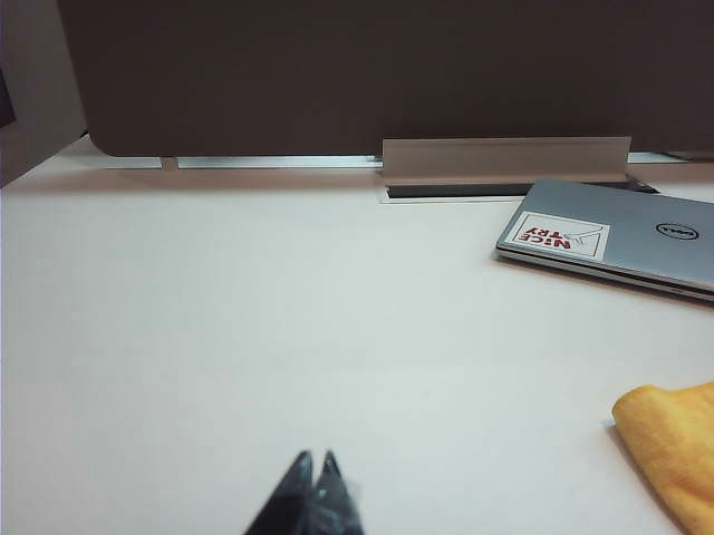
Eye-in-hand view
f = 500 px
Measure how far the rag @ column 676, row 446 is from the gripper's fingertips. In cm, please. Roughly is fine. Reply in plain English. -> The separation between the fingertips and the rag @ column 676, row 446 measures 26 cm.
